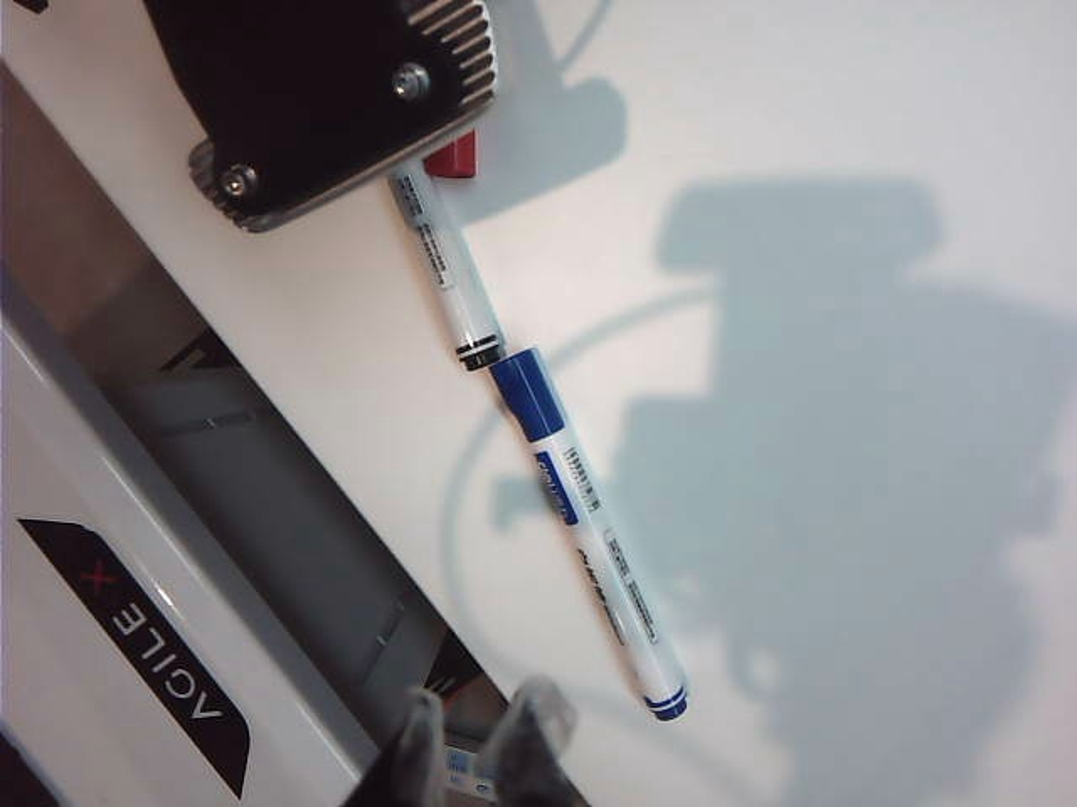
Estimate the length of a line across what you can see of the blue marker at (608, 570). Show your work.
Real span: about 14.8 cm
Edge pixels: (512, 357), (675, 717)
Span in the image = sqrt((675 - 512)^2 + (717 - 357)^2) = 395 px
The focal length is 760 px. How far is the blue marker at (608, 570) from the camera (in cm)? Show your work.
Depth = focal length * real span / span in the image = 760 * 14.8 / 395 = 28.5 cm
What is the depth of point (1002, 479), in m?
0.263
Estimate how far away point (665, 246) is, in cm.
26.6
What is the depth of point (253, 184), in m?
0.159
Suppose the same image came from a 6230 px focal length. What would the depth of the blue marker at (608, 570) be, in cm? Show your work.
Depth = focal length * real span / span in the image = 6230 * 14.8 / 395 = 233.4 cm
